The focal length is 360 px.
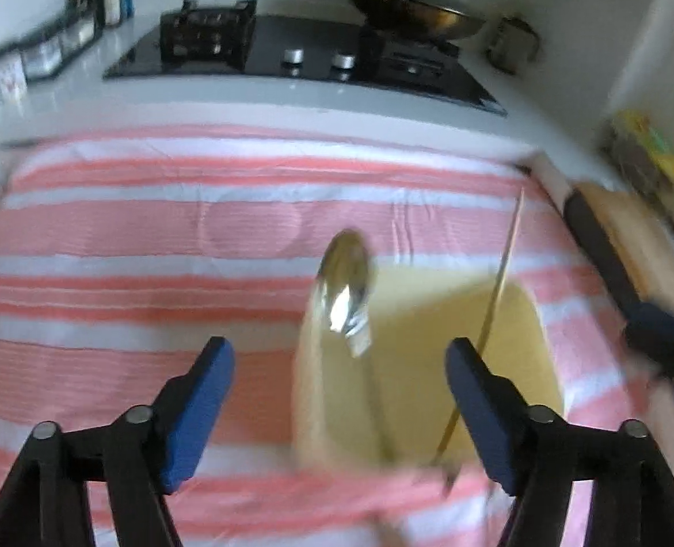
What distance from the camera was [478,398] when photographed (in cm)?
8.8

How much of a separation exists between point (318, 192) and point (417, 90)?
1.000 ft

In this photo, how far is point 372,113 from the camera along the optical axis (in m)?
0.48

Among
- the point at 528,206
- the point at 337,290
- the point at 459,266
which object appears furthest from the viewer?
the point at 528,206

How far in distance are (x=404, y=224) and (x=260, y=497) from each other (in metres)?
0.33

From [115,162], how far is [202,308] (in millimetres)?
265

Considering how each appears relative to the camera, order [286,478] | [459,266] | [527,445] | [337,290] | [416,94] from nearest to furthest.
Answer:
[527,445]
[337,290]
[286,478]
[459,266]
[416,94]

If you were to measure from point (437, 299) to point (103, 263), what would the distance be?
1.065ft

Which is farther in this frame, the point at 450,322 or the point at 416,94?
the point at 416,94

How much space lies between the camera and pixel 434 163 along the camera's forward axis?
0.51 meters

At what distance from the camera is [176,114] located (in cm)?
42.1

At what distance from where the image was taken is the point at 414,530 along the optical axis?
9.01 inches

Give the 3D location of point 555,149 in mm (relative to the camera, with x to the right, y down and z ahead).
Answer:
(414, -229, 552)

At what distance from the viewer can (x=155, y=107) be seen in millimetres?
409

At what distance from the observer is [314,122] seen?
1.536ft

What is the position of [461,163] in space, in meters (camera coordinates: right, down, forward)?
(0.200, -0.174, 0.527)

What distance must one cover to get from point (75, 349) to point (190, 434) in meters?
0.28

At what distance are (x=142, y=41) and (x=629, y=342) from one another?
1.02m

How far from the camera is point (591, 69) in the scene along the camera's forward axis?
1.892 feet

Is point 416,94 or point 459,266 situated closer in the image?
point 459,266

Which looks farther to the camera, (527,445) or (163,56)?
(163,56)

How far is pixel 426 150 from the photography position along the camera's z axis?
51.5 cm

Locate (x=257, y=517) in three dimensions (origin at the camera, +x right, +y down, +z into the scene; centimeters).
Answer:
(-6.0, 18.7, 21.9)
